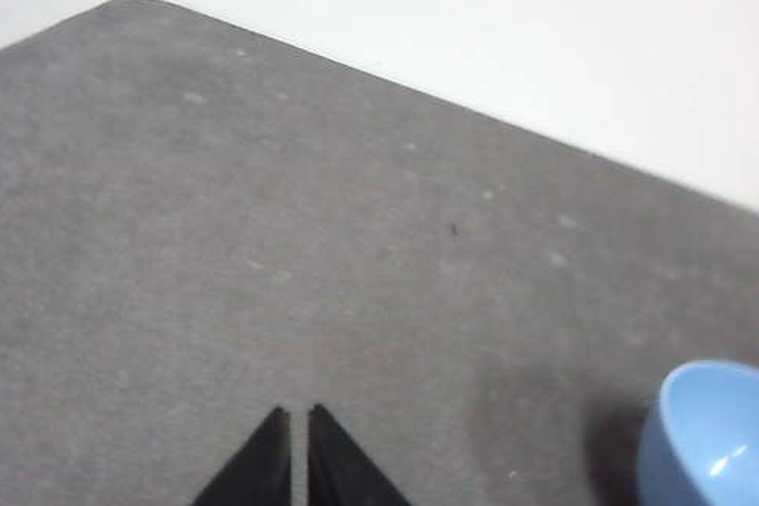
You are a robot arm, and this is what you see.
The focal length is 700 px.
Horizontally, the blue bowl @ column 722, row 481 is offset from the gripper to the right.
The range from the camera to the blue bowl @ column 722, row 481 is 31.4 cm.
